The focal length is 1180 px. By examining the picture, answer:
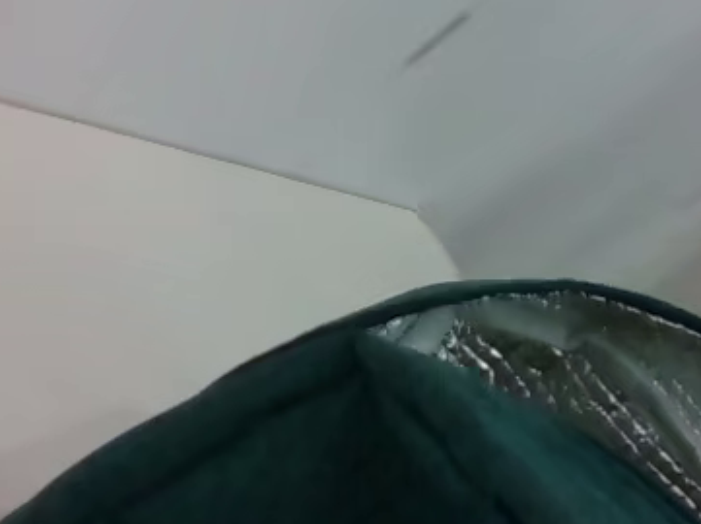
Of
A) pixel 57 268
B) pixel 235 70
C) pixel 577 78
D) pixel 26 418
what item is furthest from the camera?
pixel 577 78

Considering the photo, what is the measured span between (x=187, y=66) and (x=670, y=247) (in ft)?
3.59

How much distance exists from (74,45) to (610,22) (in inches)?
15.18

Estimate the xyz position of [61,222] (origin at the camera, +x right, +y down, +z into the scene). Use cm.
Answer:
(-12.0, -1.6, 50.6)

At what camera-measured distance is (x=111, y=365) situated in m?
0.47

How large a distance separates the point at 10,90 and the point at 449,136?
0.35m

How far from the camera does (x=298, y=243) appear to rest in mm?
688

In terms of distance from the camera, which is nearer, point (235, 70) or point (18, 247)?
point (18, 247)

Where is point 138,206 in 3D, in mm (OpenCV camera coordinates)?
(-98, -25, 566)

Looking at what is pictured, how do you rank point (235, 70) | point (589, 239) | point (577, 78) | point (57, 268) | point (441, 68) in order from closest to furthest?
point (57, 268) < point (235, 70) < point (441, 68) < point (577, 78) < point (589, 239)

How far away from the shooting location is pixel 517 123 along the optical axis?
0.84 m

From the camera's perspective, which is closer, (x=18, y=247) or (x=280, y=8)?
(x=18, y=247)

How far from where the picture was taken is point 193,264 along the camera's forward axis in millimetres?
575

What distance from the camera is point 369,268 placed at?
2.480ft

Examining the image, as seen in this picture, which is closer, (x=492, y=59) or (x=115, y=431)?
(x=115, y=431)

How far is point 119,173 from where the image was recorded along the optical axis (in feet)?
1.87

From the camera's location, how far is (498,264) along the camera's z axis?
45.46 inches

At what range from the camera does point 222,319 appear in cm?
56.5

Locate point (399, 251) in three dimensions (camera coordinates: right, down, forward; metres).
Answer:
(0.033, -0.007, 0.818)

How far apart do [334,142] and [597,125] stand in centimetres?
29.8

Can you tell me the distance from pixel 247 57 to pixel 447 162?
28.4 centimetres

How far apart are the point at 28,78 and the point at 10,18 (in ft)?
0.15

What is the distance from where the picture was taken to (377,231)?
80.5cm
